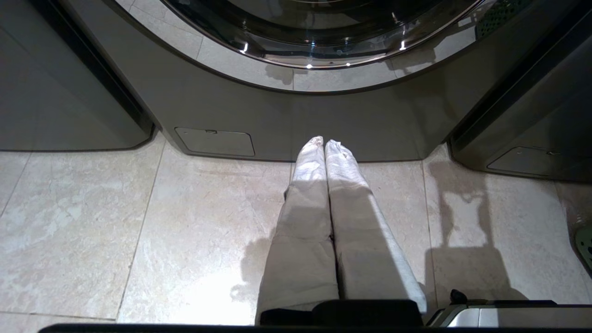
- Tell me the distance between the camera and the point at (177,271). Answer in inches.
= 27.0
- Straight-line distance, the point at (177,271) to the point at (234,202) in inches?
= 7.7
- Is the point at (441,164) less than 42 inches out from the lens?
= yes
- Work out how far the point at (277,184) is from the point at (366,157). Answer in inches.
= 8.8
- Find the real distance, not the image one, between the point at (160,284) and the point at (441,164). Answer in inches.
= 28.6
